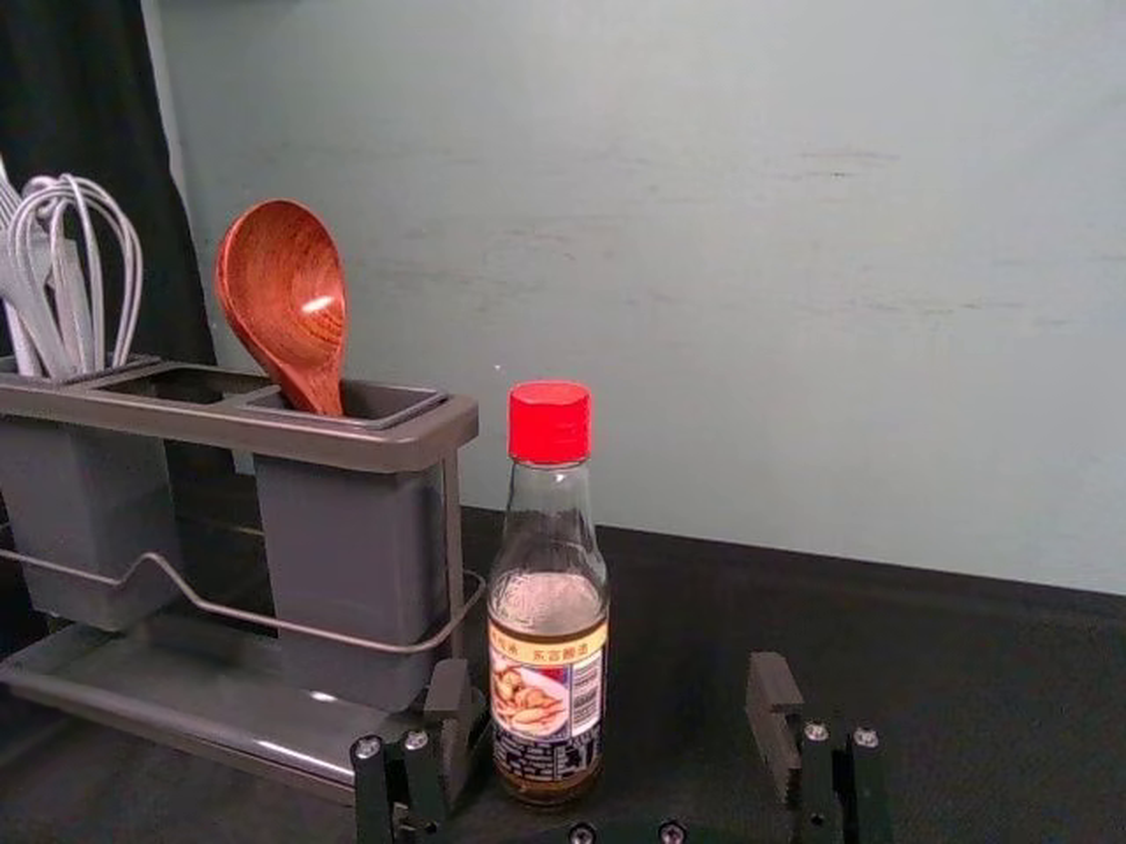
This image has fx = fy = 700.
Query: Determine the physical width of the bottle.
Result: Something like 44 mm.
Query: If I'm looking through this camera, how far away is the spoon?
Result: Maybe 269 mm.
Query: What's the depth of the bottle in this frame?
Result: It's about 246 mm away.
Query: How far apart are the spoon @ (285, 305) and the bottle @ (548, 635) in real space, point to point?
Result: 161 mm or so.
